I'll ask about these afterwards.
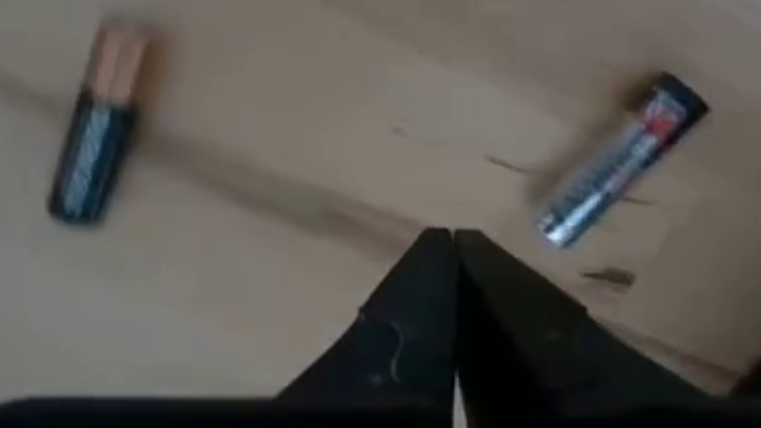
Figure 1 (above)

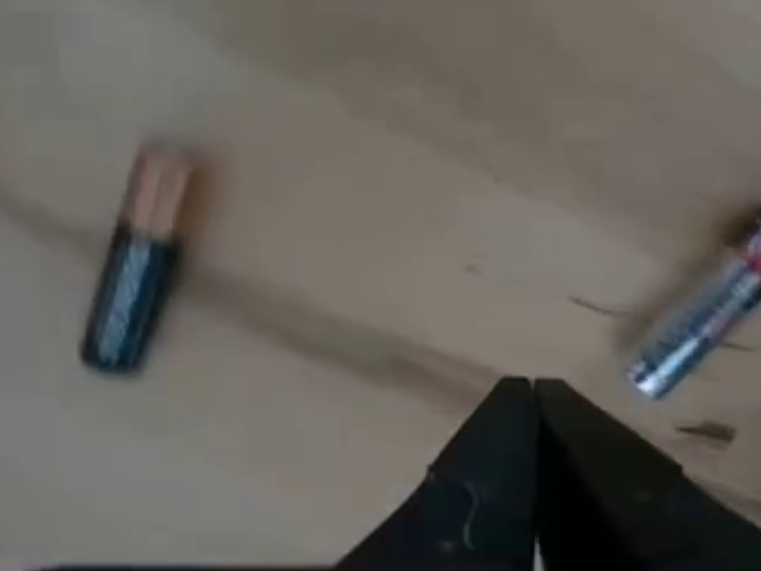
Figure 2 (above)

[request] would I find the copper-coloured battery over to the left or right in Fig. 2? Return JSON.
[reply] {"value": "left"}
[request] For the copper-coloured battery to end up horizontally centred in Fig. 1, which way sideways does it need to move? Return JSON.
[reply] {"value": "right"}
